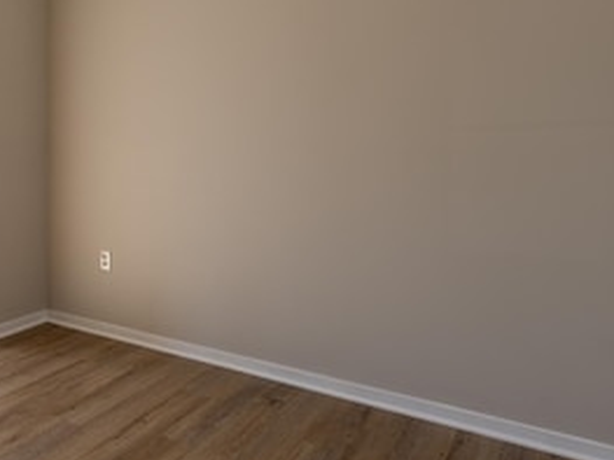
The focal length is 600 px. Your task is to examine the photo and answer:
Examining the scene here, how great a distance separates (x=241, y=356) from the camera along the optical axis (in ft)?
10.3

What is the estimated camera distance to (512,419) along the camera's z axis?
9.01ft

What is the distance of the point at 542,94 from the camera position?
2.52 meters

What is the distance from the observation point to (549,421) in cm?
270

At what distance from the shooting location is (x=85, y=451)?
2.24 m

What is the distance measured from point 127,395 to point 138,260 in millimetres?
831

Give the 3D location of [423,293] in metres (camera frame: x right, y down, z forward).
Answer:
(0.44, 0.24, 2.79)

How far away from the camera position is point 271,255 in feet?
9.89

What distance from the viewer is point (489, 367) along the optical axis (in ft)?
9.02

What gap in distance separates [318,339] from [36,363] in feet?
4.67

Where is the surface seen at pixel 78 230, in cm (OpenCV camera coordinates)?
(-139, 1, 345)

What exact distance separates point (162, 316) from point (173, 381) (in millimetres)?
468

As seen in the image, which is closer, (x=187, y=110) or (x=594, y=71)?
(x=594, y=71)

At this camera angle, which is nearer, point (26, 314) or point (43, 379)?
point (43, 379)

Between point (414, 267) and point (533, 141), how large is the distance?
0.68m

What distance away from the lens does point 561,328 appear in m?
2.64

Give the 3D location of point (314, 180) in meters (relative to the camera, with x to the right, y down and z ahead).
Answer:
(0.00, -0.24, 2.88)

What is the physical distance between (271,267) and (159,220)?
0.69 metres

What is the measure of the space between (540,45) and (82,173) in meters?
2.39

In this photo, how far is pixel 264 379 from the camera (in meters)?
3.08
